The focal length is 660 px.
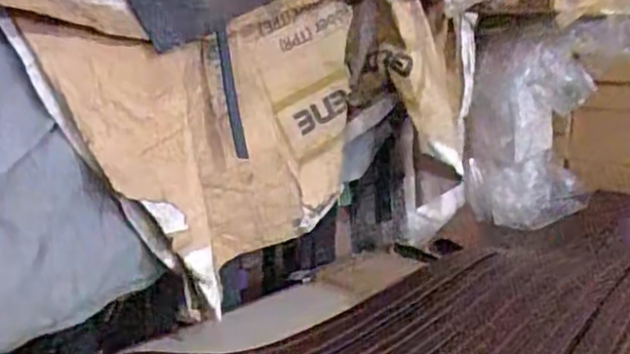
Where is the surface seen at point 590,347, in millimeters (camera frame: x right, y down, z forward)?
(294, 182, 693)

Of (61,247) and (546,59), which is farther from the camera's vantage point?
(546,59)

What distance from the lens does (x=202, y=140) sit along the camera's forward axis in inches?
31.07

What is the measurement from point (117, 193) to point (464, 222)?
0.942 m

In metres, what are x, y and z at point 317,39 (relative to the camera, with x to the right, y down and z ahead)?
(0.003, -0.177, 0.850)

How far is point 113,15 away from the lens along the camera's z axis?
0.626 metres

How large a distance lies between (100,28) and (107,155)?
0.120 m

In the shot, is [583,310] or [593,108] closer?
[583,310]

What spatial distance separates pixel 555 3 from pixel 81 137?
2.748 ft

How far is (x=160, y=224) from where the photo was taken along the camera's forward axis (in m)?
0.690

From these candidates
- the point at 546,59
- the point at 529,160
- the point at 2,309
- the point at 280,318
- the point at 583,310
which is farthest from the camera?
the point at 529,160

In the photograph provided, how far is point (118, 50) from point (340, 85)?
32.3 centimetres

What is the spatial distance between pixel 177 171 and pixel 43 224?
14.1cm

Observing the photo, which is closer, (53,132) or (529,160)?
(53,132)

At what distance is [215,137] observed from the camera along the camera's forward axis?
2.591ft

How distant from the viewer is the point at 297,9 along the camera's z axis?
2.623 ft

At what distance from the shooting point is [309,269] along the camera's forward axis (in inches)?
39.74

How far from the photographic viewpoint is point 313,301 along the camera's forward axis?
3.061ft

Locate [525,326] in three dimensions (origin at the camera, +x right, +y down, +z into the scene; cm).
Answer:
(24.3, 17.3, 75.4)

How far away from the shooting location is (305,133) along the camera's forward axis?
0.855 metres

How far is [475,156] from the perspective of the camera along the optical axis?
1.349m

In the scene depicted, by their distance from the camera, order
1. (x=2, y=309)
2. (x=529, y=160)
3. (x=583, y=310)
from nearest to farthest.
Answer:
(x=2, y=309)
(x=583, y=310)
(x=529, y=160)

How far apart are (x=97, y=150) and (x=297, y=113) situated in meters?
0.287
